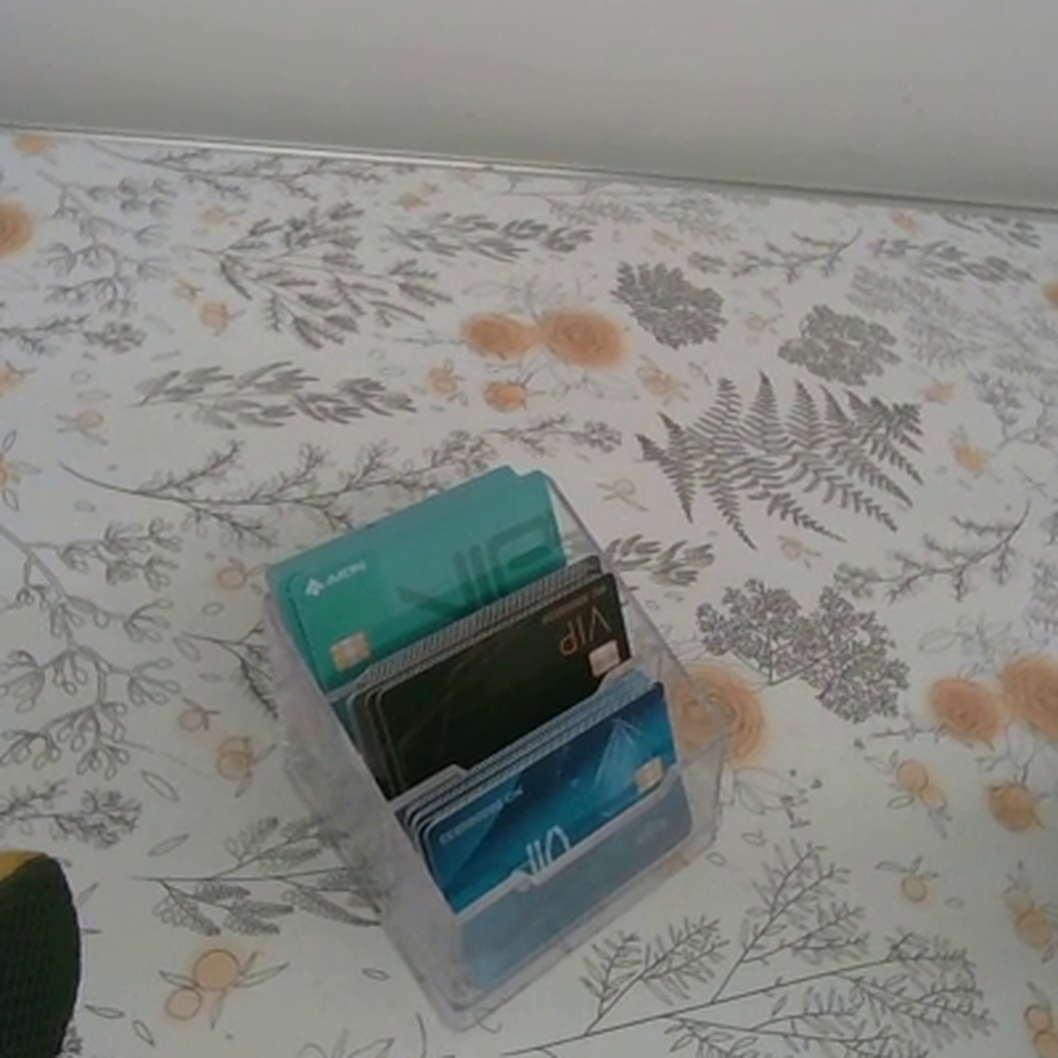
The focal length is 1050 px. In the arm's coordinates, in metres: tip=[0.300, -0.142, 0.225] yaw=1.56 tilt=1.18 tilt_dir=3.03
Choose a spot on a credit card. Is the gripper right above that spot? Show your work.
Credit card: at (368, 591)
Going straight down, the gripper lands: below the image
Error right in the image ≈ -0.021 m
Error up in the image ≈ 0.143 m
Image right, in the arm's axes = (cos(yaw), sin(yaw)) = (cos(1.56), sin(1.56)) = (0.011, 1.000)
Image up, in the arm's axes = (-sin(yaw), cos(yaw)) = (-1.000, 0.011)
Move = error right × image right + error up × image up = -0.021 × (0.011, 1.000) + 0.143 × (-1.000, 0.011) = (-0.143, -0.019) m
Target = tip + move = (0.300, -0.142) + (-0.143, -0.019) = (0.157, -0.161) m
Distance to move = √((-0.143)² + (-0.019)²) = 0.144 m
Lined up (within 0.02 m)? 0.144 ≥ 0.02, so no
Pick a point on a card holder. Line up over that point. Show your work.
Card holder: at (469, 958)
Going straight down, the gripper lands: below the image
Error right in the image ≈ 0.019 m
Error up in the image ≈ 0.057 m
Image right, in the arm's axes = (cos(yaw), sin(yaw)) = (cos(1.56), sin(1.56)) = (0.011, 1.000)
Image up, in the arm's axes = (-sin(yaw), cos(yaw)) = (-1.000, 0.011)
Move = error right × image right + error up × image up = 0.019 × (0.011, 1.000) + 0.057 × (-1.000, 0.011) = (-0.057, 0.020) m
Target = tip + move = (0.300, -0.142) + (-0.057, 0.020) = (0.243, -0.122) m
Distance to move = √((-0.057)² + 0.020²) = 0.060 m
Already lined up (within 0.02 m)? 0.060 ≥ 0.02, so no
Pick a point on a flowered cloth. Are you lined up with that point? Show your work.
Flowered cloth: at (950, 485)
Going straight down, the gripper lands: below the image
Error right in the image ≈ 0.237 m
Error up in the image ≈ 0.293 m
Image right, in the arm's axes = (cos(yaw), sin(yaw)) = (cos(1.56), sin(1.56)) = (0.011, 1.000)
Image up, in the arm's axes = (-sin(yaw), cos(yaw)) = (-1.000, 0.011)
Move = error right × image right + error up × image up = 0.237 × (0.011, 1.000) + 0.293 × (-1.000, 0.011) = (-0.290, 0.240) m
Target = tip + move = (0.300, -0.142) + (-0.290, 0.240) = (0.010, 0.098) m
Distance to move = √((-0.290)² + 0.240²) = 0.376 m
Lined up (within 0.02 m)? 0.376 ≥ 0.02, so no
